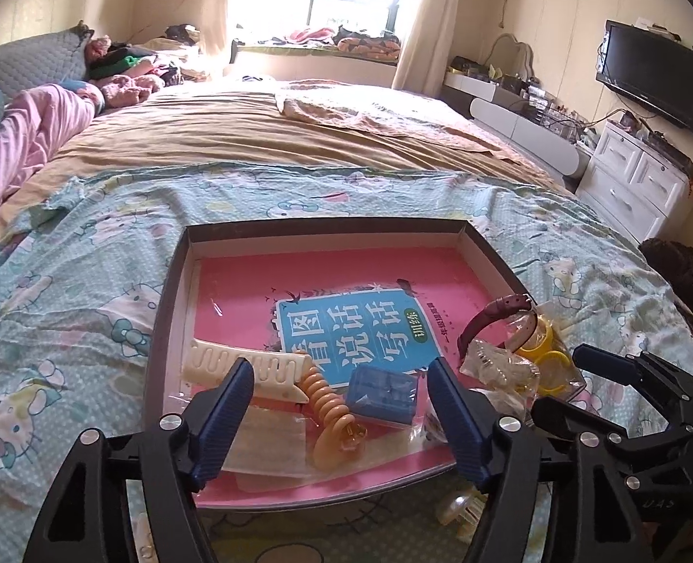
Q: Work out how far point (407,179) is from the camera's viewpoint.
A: Approximately 0.484 m
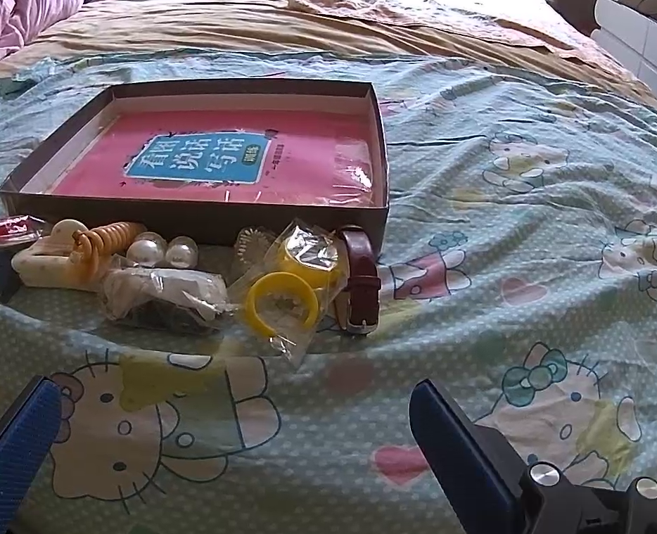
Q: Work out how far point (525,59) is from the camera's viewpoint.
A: Approximately 0.672 m
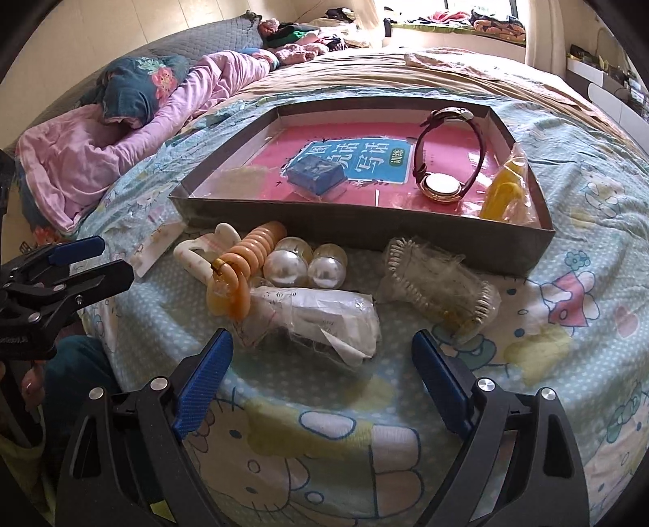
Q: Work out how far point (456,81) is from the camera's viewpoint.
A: Approximately 0.402 m
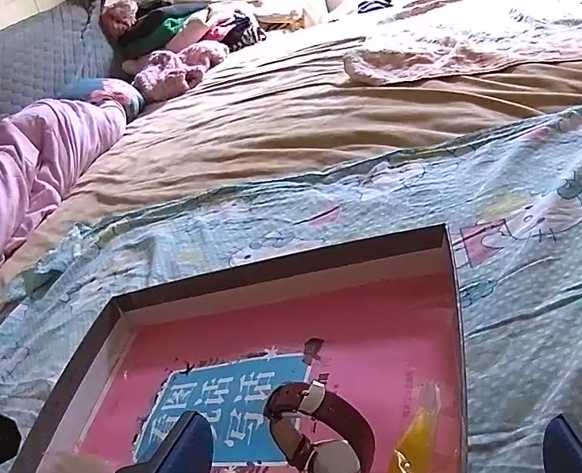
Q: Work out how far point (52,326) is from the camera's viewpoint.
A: Approximately 0.536 m
